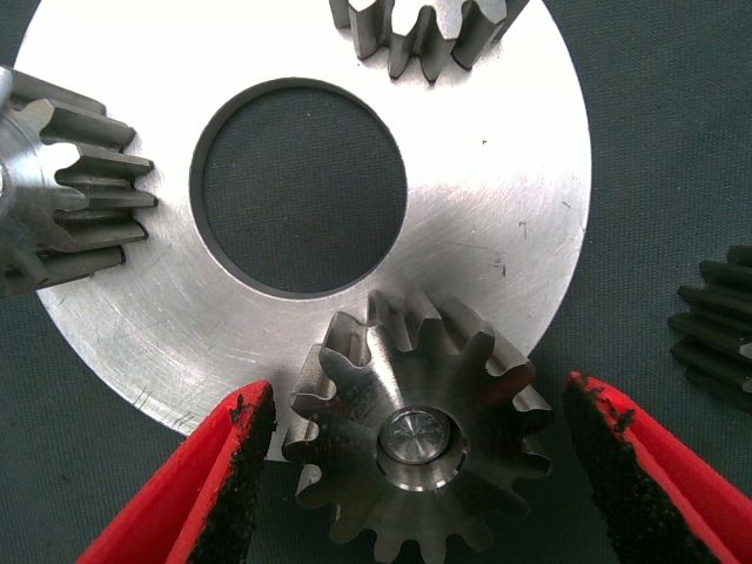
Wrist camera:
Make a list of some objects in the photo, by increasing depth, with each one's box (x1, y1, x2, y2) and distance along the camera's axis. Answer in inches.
metal gear: [0, 67, 155, 297], 3.2 in
metal gear: [330, 0, 528, 82], 3.3 in
metal gear: [283, 291, 551, 564], 3.4 in
flat metal ring: [16, 0, 591, 459], 4.2 in

